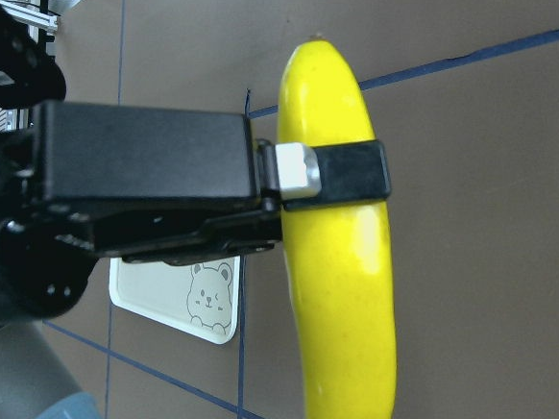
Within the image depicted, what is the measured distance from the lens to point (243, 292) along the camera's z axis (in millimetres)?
601

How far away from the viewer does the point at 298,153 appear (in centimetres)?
14.3

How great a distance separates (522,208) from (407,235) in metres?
0.107

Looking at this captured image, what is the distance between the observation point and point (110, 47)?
37.29 inches

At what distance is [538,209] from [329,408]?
0.899 feet

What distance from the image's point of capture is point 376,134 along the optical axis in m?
0.462

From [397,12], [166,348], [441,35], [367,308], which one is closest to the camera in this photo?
[367,308]

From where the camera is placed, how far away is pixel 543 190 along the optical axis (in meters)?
0.349

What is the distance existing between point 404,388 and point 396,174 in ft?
0.682

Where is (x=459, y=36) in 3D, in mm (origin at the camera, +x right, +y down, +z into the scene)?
(166, -160, 403)

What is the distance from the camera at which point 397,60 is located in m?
0.449

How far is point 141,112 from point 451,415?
15.47 inches

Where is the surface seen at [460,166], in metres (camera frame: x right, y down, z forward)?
(0.163, -0.039, 0.397)

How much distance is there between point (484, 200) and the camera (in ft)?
1.249

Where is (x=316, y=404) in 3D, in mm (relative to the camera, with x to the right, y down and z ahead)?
(14, 73, 169)

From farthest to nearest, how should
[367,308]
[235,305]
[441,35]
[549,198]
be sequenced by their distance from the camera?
1. [235,305]
2. [441,35]
3. [549,198]
4. [367,308]

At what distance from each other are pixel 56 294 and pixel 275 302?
1.390 ft

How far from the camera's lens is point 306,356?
16.9cm

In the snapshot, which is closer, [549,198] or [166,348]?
[549,198]

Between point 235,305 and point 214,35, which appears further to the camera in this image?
point 214,35

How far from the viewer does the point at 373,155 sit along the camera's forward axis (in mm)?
149

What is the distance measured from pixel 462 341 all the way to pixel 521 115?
0.199m

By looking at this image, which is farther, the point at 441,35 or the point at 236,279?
the point at 236,279
